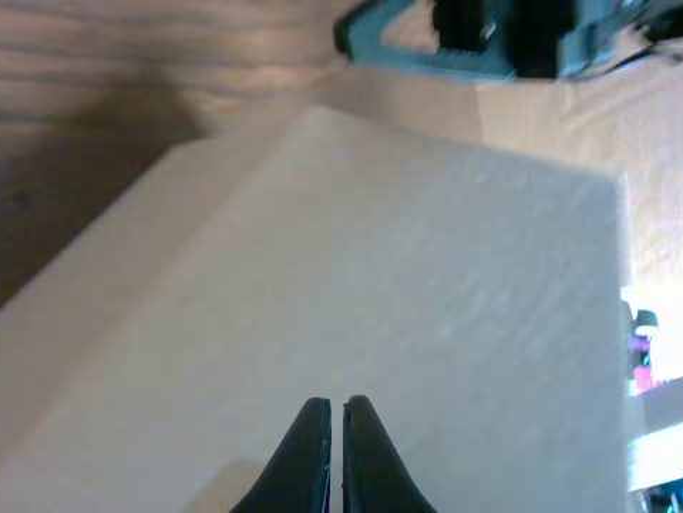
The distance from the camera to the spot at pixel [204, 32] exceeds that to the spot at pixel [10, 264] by 0.101 meters.
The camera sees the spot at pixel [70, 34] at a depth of 0.219 meters.
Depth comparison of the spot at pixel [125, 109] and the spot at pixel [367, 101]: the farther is the spot at pixel [367, 101].
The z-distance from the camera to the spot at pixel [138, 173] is 0.248 meters.
